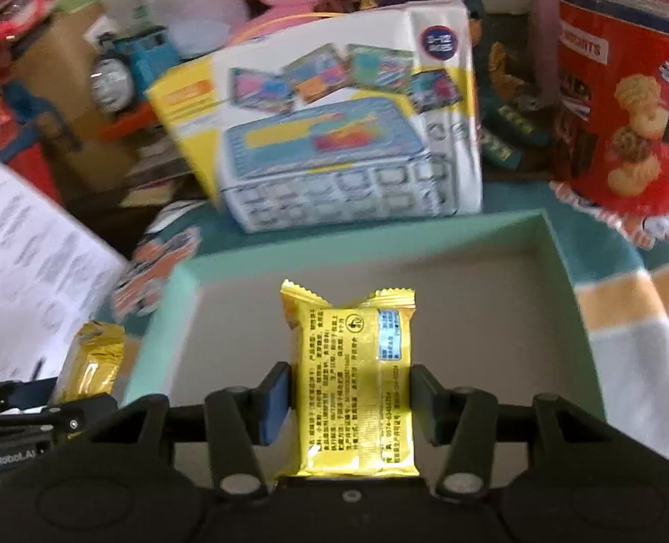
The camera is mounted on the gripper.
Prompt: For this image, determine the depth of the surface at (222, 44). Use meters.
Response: 0.560 m.

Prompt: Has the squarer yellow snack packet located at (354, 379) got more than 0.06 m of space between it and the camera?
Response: Yes.

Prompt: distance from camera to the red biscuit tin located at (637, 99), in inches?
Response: 9.0 in.

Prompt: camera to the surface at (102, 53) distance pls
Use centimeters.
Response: 47.4 cm.

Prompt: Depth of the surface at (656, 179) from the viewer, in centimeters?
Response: 27.0 cm.

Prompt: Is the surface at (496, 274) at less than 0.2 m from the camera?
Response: No.

